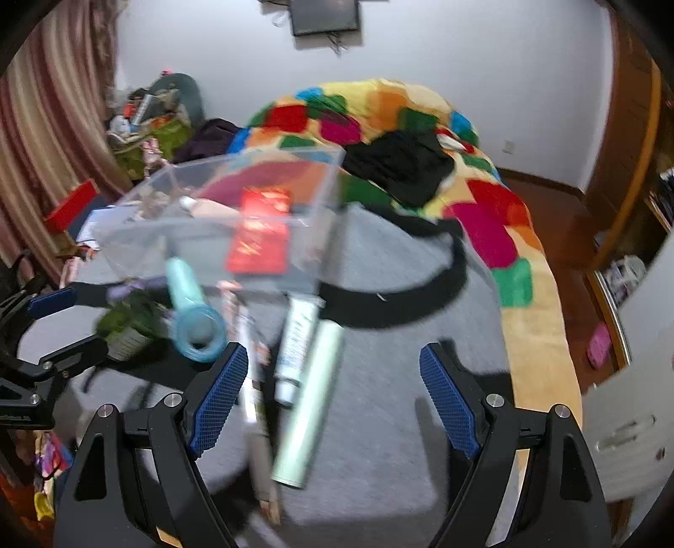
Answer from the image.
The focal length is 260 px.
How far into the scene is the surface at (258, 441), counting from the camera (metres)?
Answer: 0.118m
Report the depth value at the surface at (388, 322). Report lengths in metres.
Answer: 0.187m
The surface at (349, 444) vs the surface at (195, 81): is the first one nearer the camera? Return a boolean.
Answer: true
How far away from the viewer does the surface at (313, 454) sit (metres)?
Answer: 0.122m
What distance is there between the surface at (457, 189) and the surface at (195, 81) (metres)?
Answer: 1.888m
